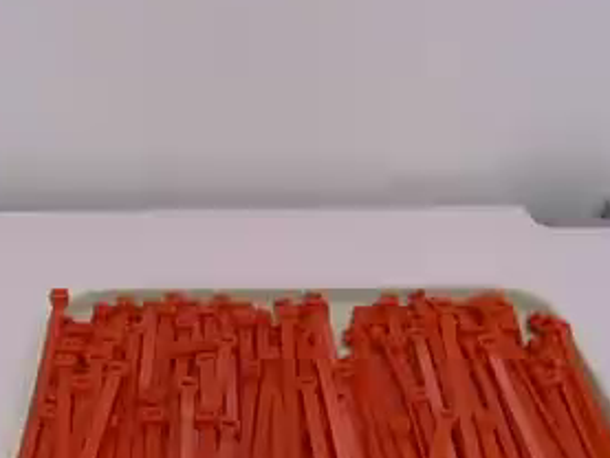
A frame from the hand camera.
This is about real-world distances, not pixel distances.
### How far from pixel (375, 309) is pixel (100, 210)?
Just about 21.6 cm.

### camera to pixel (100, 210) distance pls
That's 57.3 cm.

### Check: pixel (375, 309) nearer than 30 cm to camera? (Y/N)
N

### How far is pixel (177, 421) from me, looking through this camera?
It's about 37.0 cm away.

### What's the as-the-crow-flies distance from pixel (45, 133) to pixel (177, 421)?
approx 25.9 cm

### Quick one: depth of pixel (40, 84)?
Estimated at 53.6 cm.

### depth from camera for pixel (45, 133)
Roughly 55.1 cm from the viewpoint.

